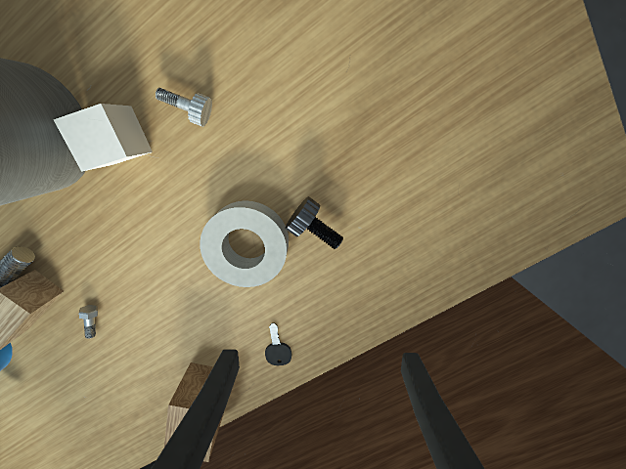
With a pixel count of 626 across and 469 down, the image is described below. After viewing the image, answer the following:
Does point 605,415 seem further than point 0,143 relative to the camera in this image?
Yes

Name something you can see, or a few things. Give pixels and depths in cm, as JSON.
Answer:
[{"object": "key", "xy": [277, 349], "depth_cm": 27.7}, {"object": "bolt", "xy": [316, 225], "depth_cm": 22.0}, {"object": "block", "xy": [103, 135], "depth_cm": 18.7}]

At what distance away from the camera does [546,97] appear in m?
0.206

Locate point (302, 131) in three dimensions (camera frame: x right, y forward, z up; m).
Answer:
(-0.007, 0.215, 0.072)

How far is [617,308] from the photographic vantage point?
1301 mm

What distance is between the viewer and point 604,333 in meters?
1.346

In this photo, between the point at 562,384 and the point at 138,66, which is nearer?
the point at 138,66

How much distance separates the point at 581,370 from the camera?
48.0cm

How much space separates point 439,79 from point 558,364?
54.2cm

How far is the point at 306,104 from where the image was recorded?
0.209 meters

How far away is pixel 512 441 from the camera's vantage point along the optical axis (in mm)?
459

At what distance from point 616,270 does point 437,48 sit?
5.148ft

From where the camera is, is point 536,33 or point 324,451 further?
point 324,451

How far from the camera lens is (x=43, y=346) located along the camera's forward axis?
282 mm

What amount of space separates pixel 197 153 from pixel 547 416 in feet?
1.943

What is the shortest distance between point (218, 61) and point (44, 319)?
26.7 cm

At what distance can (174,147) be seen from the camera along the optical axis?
220 mm

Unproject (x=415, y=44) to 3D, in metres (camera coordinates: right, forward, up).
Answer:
(0.065, 0.196, 0.121)
